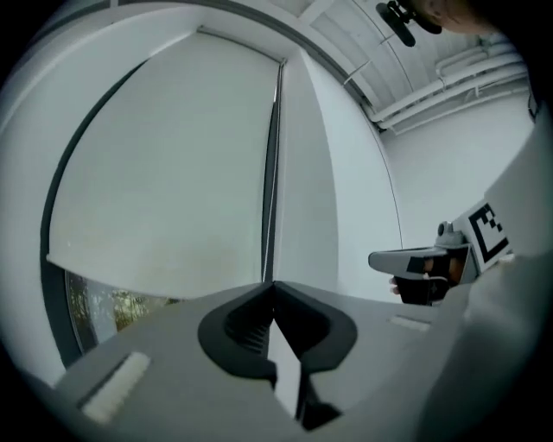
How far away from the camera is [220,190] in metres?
0.388

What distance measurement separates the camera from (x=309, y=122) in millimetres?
338

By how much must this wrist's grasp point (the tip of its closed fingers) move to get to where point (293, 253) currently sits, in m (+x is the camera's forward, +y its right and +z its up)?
(0.217, 0.042, -0.035)

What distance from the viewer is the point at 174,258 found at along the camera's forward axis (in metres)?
0.293

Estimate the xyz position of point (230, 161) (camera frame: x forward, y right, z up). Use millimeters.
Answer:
(414, -150, 200)

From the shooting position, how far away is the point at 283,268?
0.350m

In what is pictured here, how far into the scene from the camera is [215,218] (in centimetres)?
37.0

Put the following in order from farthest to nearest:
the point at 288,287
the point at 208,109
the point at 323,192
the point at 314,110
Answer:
the point at 208,109 > the point at 314,110 > the point at 323,192 > the point at 288,287

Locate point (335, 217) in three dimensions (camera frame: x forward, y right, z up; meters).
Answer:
(0.234, 0.117, 0.004)

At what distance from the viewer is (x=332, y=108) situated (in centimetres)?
36.5

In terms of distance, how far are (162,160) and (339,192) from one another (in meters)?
0.484

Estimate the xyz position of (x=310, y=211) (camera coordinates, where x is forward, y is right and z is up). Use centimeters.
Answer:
(29.5, 8.5, 1.7)

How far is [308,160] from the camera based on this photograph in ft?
1.065

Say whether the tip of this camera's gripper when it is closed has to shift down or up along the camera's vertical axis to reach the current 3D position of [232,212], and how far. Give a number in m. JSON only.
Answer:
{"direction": "up", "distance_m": 0.073}

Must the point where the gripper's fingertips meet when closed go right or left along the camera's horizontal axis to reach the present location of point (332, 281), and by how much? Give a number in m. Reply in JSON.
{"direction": "right", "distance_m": 0.099}

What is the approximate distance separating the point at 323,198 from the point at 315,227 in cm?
6.5

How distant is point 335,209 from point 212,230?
12.87 inches

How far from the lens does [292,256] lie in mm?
326

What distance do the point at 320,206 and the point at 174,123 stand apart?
0.539m

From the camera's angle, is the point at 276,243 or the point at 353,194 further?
the point at 276,243

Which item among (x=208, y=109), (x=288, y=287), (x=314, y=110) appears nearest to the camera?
(x=288, y=287)

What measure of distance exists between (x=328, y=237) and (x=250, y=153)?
1.347 feet

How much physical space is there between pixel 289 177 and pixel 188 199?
30.9 cm

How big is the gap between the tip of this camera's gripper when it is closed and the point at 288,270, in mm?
240

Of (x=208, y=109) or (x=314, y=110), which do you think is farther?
(x=208, y=109)

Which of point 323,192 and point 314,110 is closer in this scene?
point 323,192

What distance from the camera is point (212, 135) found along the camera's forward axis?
1.279 ft
